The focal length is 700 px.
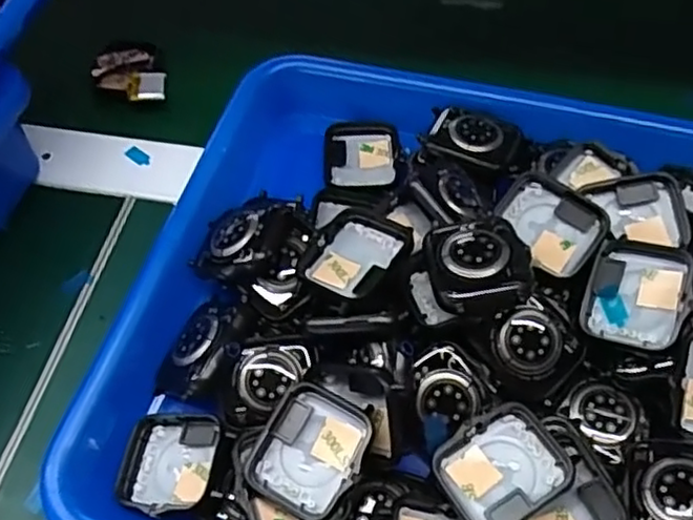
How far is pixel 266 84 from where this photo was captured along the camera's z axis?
0.34m

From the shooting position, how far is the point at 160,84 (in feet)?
1.33

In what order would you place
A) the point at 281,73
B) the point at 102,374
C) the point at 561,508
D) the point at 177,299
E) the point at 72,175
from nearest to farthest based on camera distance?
the point at 561,508
the point at 102,374
the point at 177,299
the point at 281,73
the point at 72,175

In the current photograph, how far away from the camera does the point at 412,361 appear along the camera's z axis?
0.852ft

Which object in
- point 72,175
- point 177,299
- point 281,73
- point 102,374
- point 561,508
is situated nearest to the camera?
point 561,508

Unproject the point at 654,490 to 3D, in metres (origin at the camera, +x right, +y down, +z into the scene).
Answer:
(0.103, 0.077, 0.233)

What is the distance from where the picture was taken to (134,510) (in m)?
0.26

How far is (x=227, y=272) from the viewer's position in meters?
0.28

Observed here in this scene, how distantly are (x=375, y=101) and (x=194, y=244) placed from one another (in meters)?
0.12

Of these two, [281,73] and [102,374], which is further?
[281,73]

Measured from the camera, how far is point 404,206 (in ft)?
1.00

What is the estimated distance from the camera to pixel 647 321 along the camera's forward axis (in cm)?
26.4

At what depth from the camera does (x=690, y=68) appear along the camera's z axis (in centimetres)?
183.7

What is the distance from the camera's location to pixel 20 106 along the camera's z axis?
0.33m

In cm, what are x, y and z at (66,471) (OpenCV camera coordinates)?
(-10.1, 7.6, 25.3)

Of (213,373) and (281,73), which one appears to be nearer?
(213,373)

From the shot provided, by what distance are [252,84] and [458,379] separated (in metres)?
0.17

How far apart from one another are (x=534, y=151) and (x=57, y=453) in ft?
0.78

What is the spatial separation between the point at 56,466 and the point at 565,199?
0.22 m

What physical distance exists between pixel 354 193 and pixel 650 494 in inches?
6.92

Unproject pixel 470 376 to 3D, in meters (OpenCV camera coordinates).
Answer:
(0.046, 0.043, 0.260)

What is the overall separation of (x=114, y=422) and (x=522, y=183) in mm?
188

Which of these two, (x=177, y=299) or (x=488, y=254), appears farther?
(x=177, y=299)
